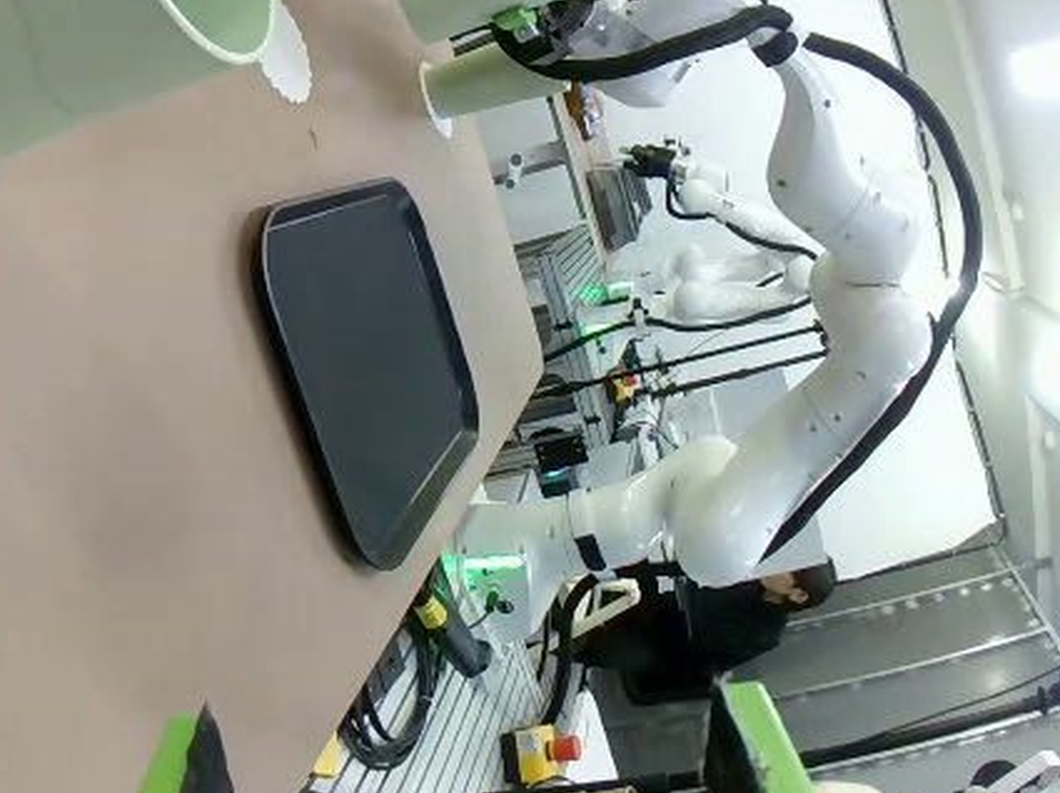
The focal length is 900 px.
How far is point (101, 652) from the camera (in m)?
0.354
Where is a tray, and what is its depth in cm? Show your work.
Position in the image: (367, 365)
Opposite edges: (318, 194), (423, 530)
Size in pixels = √((423 − 318)² + (530 − 194)²) = 352 px
Physical size ≈ 26.7 cm
Distance = focal length × physical size / size in pixels = 900 × 26.7 / 352 = 68.3 cm
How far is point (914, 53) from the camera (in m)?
3.547
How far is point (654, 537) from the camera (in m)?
1.128
